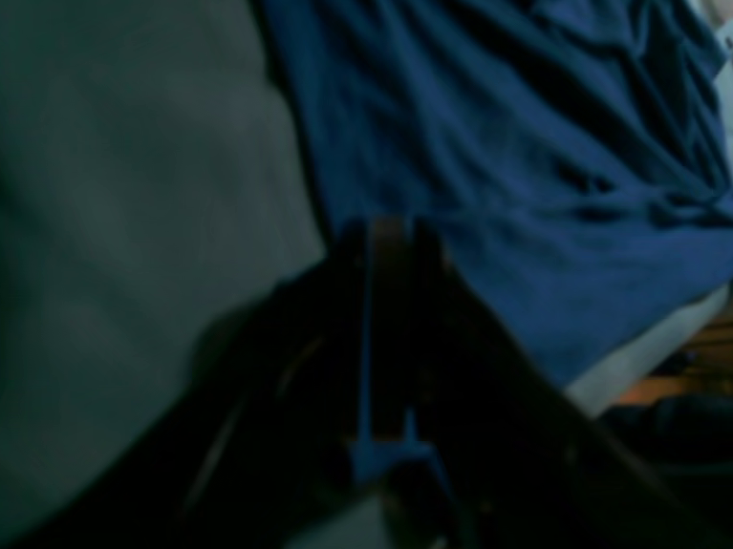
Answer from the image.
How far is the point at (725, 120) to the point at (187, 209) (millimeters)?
633 millimeters.
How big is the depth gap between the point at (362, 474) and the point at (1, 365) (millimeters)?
53 millimeters.
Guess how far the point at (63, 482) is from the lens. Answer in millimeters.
118 millimeters.
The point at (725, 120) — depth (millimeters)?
569 millimeters.
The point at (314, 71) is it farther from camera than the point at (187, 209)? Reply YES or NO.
YES.
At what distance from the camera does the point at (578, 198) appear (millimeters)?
291 millimeters.
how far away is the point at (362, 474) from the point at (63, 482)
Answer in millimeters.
87 millimeters.
